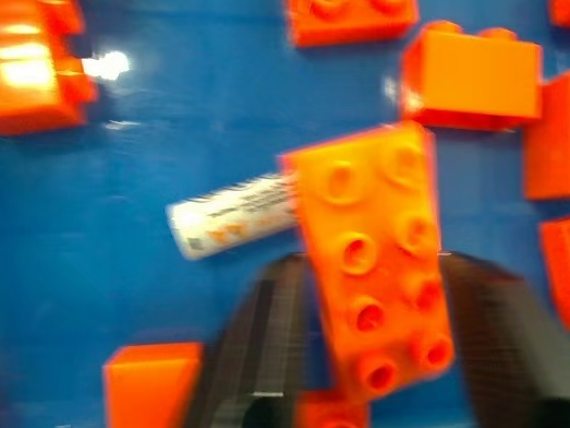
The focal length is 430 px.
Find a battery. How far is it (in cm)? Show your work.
Pixel: (234, 215)
Endpoints: (224, 188), (243, 243)
Apparent size = sqrt((243 - 224)^2 + (243 - 188)^2) = 58 px
Actual size: about 1.6 cm
Depth = focal length * actual size / apparent size = 430 * 1.6 / 58 = 11.9 cm
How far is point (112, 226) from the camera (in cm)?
12.3
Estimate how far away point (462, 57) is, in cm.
11.7
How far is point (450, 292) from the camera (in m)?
0.086
